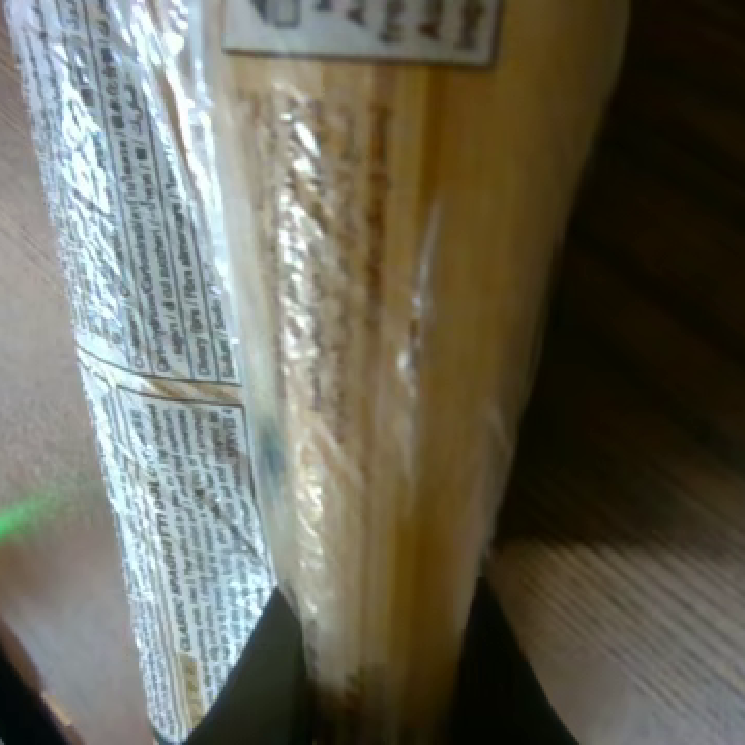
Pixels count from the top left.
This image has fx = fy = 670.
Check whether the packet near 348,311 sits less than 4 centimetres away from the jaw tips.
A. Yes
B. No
B
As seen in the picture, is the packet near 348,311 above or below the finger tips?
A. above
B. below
A
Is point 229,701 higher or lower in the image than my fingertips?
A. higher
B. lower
B
